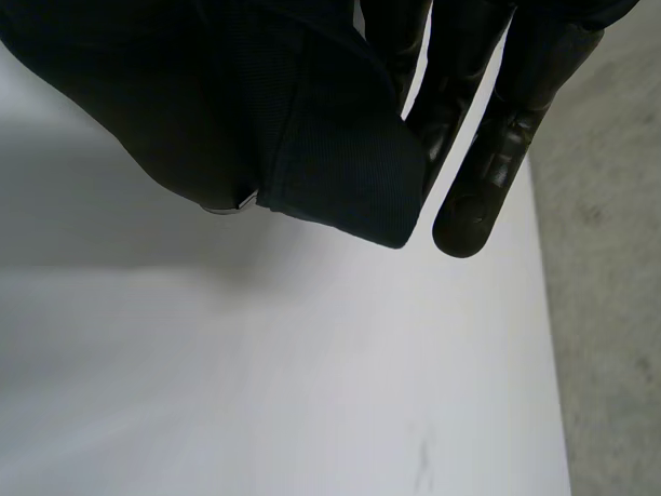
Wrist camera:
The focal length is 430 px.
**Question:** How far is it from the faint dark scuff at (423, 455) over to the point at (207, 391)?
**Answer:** 0.198 m

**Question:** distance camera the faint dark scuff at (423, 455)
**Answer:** 0.318 m

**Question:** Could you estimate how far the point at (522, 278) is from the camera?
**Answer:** 0.544 m

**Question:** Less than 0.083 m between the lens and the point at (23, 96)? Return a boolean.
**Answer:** False

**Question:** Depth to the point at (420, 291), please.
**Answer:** 0.343 m

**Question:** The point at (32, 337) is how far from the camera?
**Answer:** 0.148 m

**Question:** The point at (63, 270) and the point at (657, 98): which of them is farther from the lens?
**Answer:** The point at (657, 98)

